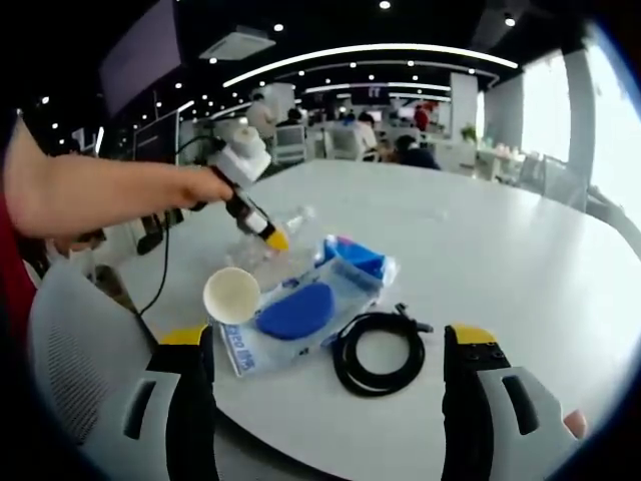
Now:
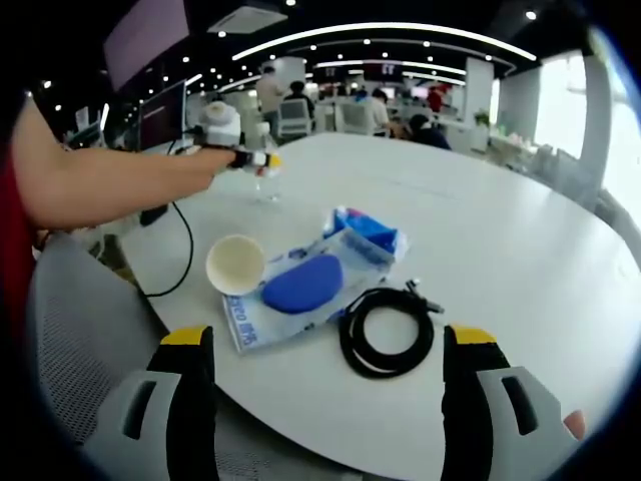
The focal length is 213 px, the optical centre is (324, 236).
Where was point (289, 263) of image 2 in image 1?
[283, 292]
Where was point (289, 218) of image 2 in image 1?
hidden
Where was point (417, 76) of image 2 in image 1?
[403, 96]
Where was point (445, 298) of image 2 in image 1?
[435, 317]
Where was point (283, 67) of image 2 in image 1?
[273, 94]
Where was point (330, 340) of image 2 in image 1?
[324, 364]
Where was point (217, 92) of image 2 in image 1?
[209, 119]
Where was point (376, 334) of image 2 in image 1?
[368, 355]
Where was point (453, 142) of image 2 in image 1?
[441, 160]
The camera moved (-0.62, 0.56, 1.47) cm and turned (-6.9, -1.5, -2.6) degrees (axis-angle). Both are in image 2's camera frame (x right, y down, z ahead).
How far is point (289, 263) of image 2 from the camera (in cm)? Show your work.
In image 1: (283, 292)
Lens distortion: small
With the camera's turn undone = (283, 292) rotated by (6.9, 1.5, 2.6) degrees = (288, 263)
Shift in x = 288 - 289 = -1 px, too small to triangulate
Estimated depth: about 30.0 cm
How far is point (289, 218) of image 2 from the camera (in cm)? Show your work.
In image 1: hidden, so can't triangulate
Estimated depth: about 40.9 cm
